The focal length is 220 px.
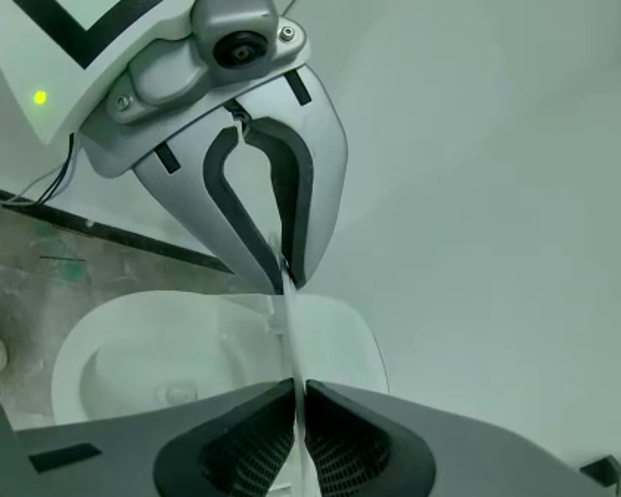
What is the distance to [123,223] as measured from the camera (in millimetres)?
625

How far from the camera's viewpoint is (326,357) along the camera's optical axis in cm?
43.7

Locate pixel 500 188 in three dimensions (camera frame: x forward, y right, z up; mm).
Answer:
(587, 603, 207)

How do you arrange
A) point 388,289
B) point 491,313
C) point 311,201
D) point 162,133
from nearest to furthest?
point 162,133 → point 311,201 → point 491,313 → point 388,289

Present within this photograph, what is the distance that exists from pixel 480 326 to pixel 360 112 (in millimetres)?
664

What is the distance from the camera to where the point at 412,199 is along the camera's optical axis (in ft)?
2.605

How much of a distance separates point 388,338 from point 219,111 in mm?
767

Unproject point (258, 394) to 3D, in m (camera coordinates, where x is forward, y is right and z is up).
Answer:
(0.083, -0.022, -0.063)

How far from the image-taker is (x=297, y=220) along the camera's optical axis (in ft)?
0.362

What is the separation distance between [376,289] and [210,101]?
78.5 centimetres

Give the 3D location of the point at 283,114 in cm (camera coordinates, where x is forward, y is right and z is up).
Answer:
(8.5, -1.0, 5.5)

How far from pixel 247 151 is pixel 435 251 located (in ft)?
2.125

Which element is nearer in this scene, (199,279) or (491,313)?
(491,313)

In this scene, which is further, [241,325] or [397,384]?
[397,384]

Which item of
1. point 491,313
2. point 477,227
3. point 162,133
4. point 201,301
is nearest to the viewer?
point 162,133

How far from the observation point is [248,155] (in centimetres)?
58.8

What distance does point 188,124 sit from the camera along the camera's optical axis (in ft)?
0.249

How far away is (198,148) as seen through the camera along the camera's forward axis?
0.268ft

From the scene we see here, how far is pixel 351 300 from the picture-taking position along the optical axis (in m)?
0.836

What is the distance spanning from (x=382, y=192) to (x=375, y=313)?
444 mm

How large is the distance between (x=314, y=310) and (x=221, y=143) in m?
0.440

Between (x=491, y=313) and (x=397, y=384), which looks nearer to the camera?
(x=491, y=313)

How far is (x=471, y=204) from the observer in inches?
25.25
